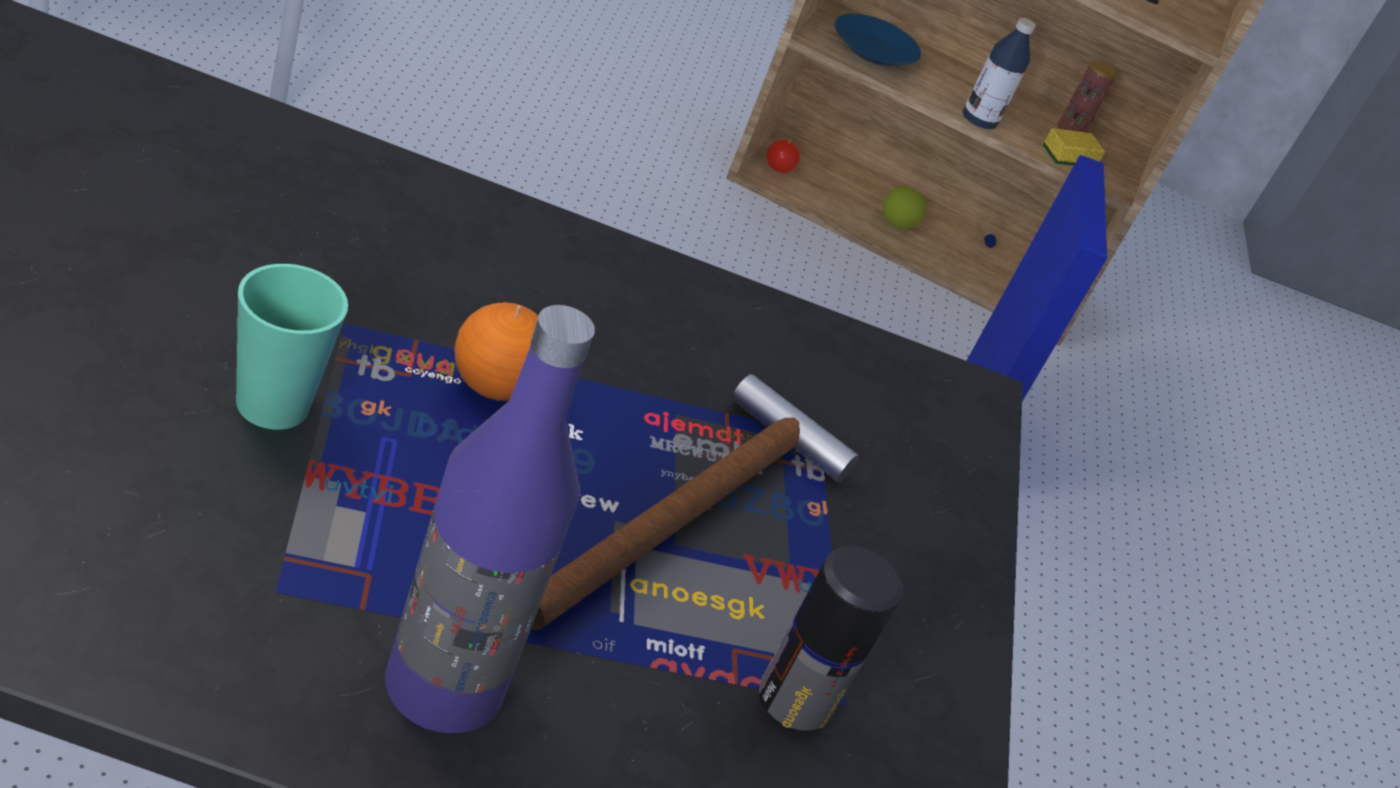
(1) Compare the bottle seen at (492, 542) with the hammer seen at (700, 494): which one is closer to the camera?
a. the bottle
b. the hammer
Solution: a
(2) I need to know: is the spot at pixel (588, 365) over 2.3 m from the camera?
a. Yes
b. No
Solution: b
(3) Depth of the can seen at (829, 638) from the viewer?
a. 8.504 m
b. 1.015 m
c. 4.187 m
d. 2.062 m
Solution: b
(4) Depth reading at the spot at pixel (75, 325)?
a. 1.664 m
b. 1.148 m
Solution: b
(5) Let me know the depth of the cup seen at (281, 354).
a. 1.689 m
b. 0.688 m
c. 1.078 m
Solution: c
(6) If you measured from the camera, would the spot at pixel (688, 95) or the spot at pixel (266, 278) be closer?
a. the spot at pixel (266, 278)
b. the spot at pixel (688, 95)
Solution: a
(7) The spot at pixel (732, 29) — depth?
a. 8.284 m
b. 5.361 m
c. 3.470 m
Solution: c
